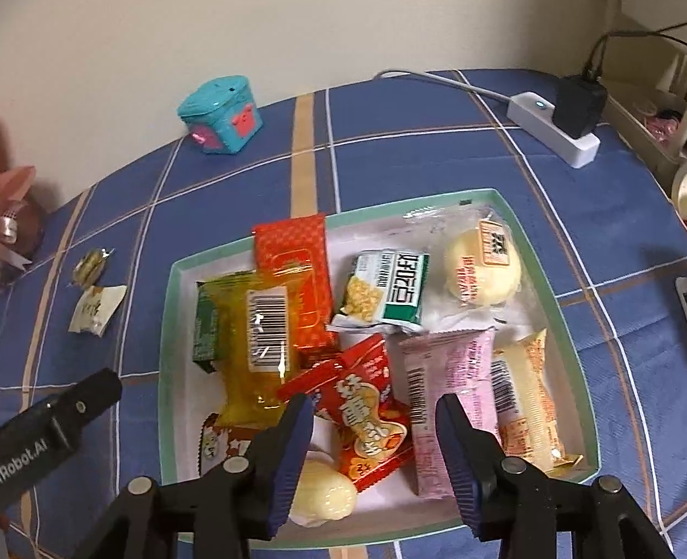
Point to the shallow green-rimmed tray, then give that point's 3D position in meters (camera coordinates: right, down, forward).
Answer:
(166, 364), at (-0.143, 0.064, 0.236)

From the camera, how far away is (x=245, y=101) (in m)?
0.37

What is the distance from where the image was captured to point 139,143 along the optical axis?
459mm

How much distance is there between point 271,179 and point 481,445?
1.102 ft

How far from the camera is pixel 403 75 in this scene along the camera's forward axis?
43.5 centimetres

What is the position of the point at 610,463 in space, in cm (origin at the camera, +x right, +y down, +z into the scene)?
(18.7, 12.6, 15.4)

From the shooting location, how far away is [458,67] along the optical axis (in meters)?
0.43

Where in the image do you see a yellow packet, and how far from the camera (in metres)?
(255,348), 0.190 metres

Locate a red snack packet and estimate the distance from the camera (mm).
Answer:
(365, 409), 169 mm

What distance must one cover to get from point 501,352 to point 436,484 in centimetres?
8.6

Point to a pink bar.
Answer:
(447, 386)

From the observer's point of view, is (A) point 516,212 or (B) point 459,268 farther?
(A) point 516,212

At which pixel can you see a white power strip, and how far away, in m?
(551, 126), 0.296 m

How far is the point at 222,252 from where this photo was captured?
0.28 m

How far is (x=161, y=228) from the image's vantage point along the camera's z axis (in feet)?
1.17

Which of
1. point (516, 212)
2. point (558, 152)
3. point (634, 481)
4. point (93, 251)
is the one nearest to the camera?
point (634, 481)

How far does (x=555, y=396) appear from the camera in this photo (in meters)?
0.19

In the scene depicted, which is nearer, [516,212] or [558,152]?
[516,212]

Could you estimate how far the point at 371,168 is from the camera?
330 millimetres

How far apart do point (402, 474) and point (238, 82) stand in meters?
0.44

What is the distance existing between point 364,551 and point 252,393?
0.418ft

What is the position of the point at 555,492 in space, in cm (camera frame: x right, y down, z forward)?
(5.1, 5.0, 5.7)
